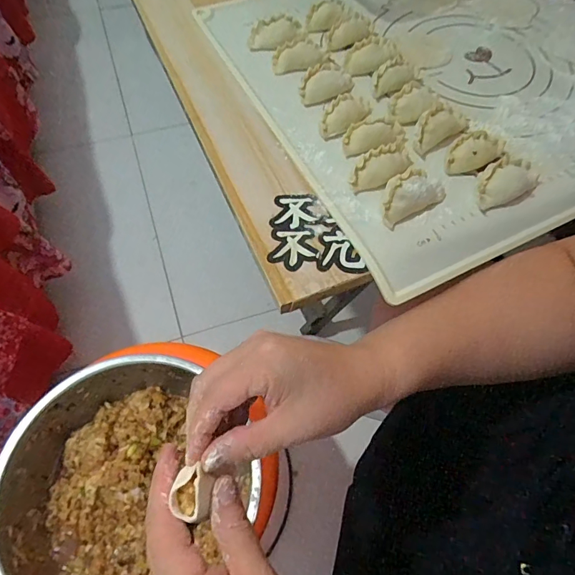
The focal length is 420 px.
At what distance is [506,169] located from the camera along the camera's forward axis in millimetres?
339

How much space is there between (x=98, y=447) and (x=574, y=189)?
0.496 m

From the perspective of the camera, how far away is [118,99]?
1.178 metres

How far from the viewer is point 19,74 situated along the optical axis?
1.001m

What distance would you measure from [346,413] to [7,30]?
3.827 feet

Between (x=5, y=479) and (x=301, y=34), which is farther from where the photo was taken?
(x=301, y=34)

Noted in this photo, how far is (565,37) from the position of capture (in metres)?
0.461

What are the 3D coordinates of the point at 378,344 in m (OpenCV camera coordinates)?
(0.061, 0.038, 0.282)

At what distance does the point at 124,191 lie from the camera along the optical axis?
1.061 meters

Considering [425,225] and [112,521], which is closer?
[425,225]

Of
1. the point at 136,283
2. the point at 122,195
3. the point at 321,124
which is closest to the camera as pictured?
the point at 321,124

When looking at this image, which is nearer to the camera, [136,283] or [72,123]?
[136,283]

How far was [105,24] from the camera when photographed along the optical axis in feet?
4.479

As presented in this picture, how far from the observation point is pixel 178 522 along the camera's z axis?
22.4 cm

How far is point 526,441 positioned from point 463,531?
109 mm

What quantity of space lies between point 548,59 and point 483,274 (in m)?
0.289

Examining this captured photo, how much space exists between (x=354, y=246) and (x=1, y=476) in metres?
0.365

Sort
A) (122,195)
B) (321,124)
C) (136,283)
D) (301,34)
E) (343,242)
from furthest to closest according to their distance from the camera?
(122,195) → (136,283) → (301,34) → (321,124) → (343,242)

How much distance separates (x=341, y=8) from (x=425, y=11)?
0.339 ft

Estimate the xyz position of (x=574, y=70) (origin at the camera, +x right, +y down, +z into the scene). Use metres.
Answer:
(0.294, -0.222, 0.432)

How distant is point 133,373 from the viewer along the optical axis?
0.440m

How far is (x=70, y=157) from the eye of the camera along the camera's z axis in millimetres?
1096

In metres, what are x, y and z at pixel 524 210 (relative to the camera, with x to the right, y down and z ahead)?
(0.193, -0.063, 0.345)
